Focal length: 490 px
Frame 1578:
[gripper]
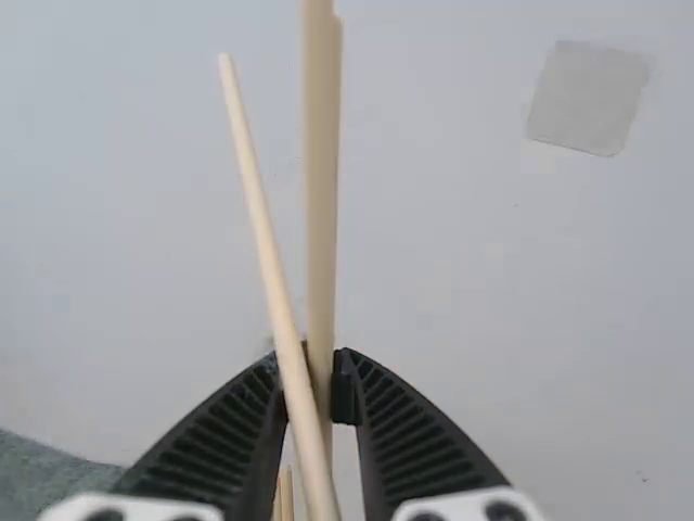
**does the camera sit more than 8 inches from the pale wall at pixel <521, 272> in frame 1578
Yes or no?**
yes

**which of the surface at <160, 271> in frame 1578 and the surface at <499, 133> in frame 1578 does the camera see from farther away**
the surface at <160, 271> in frame 1578

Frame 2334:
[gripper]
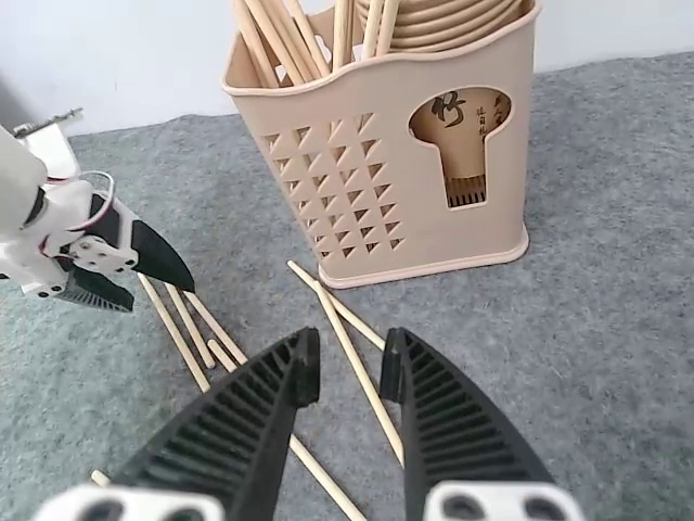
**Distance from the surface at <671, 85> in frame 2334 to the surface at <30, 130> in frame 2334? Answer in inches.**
17.9 inches

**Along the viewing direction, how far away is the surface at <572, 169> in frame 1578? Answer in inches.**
12.1 inches

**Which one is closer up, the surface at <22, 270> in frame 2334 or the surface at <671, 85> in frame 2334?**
the surface at <22, 270> in frame 2334

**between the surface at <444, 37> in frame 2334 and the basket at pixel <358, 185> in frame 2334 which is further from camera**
the basket at pixel <358, 185> in frame 2334

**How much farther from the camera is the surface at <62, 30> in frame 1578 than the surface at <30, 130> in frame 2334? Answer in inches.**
2.4 inches

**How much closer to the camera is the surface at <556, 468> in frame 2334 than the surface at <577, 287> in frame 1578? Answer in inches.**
3.0 inches

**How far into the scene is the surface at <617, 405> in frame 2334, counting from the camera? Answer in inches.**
9.7 inches

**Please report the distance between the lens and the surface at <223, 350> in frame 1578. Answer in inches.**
15.4 inches

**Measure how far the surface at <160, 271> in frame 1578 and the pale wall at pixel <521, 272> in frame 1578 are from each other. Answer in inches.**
10.6 inches

